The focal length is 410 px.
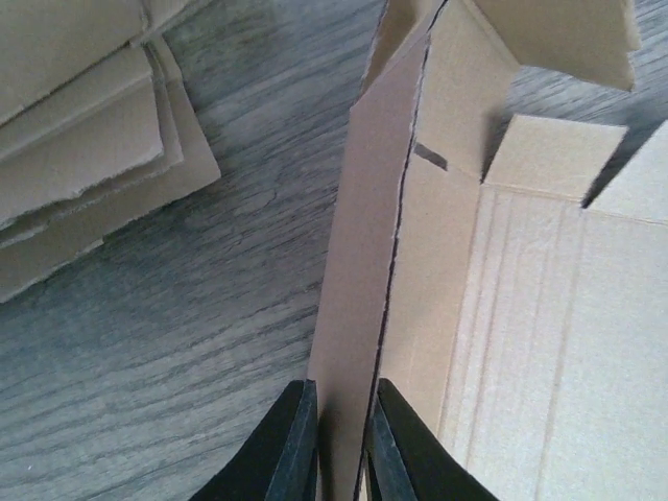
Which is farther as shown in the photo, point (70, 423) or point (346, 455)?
point (70, 423)

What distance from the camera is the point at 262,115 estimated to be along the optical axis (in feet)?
0.651

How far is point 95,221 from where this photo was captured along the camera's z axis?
17.8cm

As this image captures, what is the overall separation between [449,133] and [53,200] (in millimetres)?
154

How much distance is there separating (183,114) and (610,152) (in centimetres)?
18.8

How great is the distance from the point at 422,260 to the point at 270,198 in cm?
7.9

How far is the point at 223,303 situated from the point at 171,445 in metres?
0.073

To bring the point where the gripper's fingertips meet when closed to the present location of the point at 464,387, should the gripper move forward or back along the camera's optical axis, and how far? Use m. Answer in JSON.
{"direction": "forward", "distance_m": 0.088}

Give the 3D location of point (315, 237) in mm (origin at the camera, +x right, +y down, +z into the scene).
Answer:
(-11, -8, 194)

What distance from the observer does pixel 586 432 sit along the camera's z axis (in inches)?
7.14

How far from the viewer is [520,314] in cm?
18.3

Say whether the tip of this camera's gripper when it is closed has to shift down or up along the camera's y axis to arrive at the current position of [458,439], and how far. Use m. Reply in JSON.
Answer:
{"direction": "down", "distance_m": 0.049}

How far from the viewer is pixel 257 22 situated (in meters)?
0.200

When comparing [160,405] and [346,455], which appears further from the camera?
[160,405]

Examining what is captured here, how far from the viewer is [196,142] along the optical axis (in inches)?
7.29

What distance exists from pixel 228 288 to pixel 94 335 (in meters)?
0.072

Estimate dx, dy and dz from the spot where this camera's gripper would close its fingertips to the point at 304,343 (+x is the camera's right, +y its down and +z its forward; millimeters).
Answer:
(-17, 8, 98)

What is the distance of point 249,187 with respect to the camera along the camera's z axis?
198 millimetres

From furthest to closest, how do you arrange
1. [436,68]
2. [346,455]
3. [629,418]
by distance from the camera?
[629,418], [436,68], [346,455]

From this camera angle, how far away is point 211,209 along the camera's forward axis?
0.198 m

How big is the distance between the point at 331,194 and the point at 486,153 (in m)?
0.073

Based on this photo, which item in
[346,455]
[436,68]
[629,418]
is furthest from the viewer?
[629,418]

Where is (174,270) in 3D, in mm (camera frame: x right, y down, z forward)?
(-80, 8, 199)

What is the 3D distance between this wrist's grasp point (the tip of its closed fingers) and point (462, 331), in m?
0.105

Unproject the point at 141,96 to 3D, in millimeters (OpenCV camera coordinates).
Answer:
(-88, -71, 182)

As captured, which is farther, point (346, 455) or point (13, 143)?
point (13, 143)

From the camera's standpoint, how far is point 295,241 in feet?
0.640
